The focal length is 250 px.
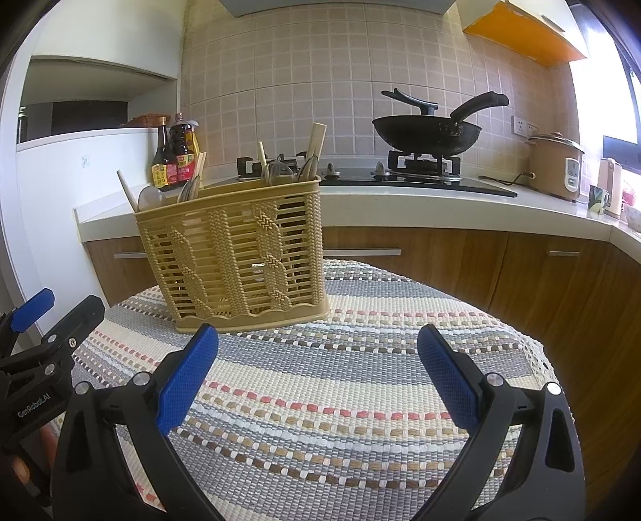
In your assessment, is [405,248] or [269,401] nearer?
[269,401]

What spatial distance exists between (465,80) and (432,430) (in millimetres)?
1156

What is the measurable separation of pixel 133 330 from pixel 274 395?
0.741 feet

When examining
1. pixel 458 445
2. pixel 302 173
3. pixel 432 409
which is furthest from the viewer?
pixel 302 173

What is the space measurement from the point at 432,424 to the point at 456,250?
1.083 feet

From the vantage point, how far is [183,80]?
29.69 inches

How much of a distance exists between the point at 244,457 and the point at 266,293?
158mm

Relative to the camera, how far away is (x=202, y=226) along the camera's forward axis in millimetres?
203

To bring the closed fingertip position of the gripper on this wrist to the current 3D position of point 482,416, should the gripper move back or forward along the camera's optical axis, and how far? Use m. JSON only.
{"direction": "back", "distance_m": 0.078}

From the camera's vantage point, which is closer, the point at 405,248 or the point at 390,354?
the point at 390,354

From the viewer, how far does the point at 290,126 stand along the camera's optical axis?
849 mm

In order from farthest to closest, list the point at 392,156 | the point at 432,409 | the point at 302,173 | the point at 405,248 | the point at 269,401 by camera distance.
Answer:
the point at 392,156, the point at 405,248, the point at 302,173, the point at 269,401, the point at 432,409

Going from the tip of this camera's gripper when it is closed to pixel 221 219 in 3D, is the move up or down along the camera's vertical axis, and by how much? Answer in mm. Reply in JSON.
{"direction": "up", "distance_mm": 72}

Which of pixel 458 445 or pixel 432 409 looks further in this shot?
pixel 432 409

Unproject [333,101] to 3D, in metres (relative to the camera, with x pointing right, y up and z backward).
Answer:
(0.053, 0.606, -0.794)

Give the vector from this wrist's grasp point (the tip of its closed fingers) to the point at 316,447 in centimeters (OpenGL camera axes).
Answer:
(-0.3, -9.5, -0.8)

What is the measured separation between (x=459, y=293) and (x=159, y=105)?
1.311 metres

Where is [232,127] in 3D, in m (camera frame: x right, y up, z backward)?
(-0.357, 0.546, -0.856)

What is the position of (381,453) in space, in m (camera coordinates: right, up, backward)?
(0.042, -0.133, -0.128)

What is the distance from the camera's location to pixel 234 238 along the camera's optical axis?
21.2 centimetres

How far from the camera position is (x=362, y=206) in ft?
1.172

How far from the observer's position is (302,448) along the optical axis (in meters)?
0.137

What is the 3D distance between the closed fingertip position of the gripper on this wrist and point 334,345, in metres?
0.113

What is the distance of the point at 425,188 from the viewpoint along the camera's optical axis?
0.422 metres

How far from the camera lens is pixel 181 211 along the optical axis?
19.4 centimetres

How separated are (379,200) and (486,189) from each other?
0.913 ft

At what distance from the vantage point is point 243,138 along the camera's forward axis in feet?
2.873
